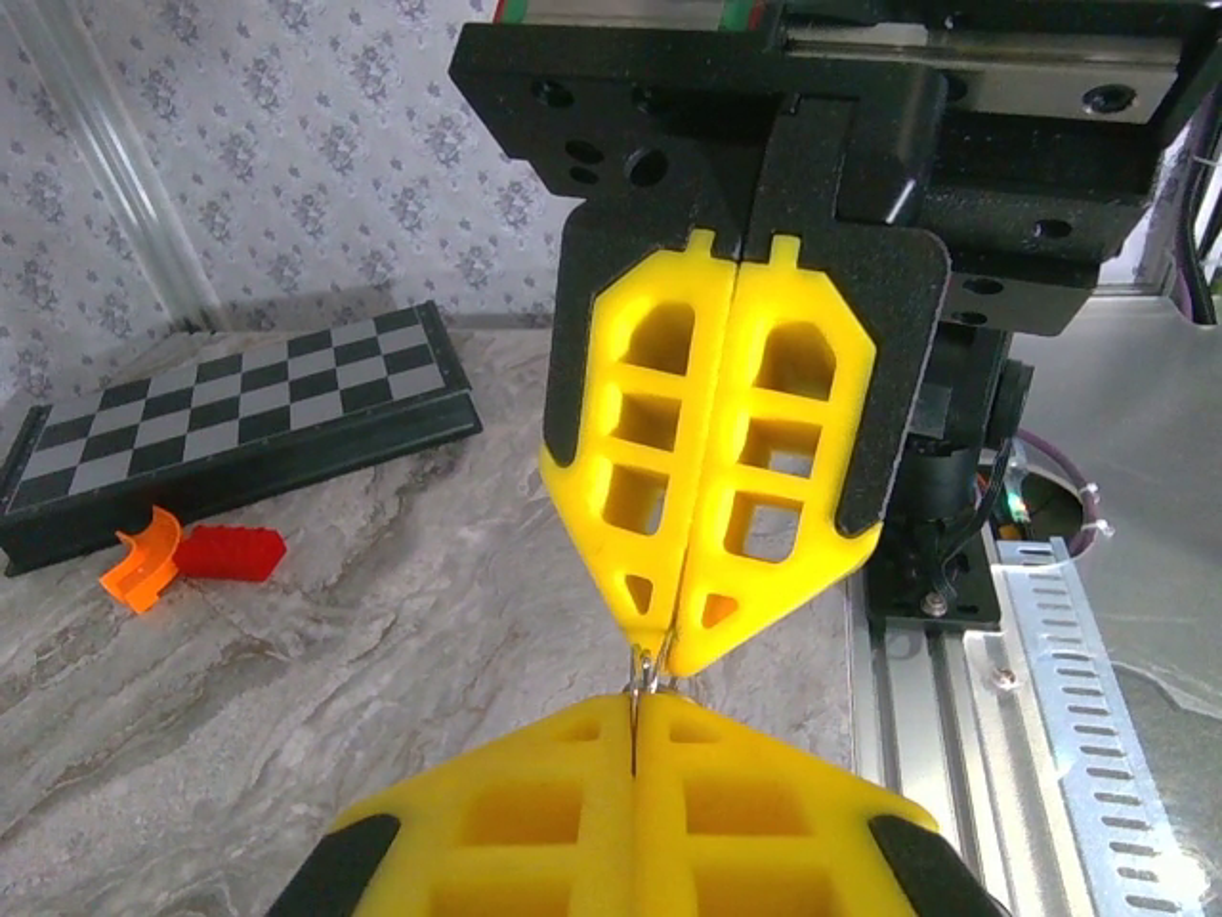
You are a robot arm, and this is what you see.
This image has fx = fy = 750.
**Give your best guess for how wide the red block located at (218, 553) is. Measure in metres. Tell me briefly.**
Around 0.035 meters, I'd say.

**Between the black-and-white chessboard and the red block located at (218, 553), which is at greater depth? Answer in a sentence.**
I think the black-and-white chessboard.

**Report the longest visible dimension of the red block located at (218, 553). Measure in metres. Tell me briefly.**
Around 0.073 meters, longest side.

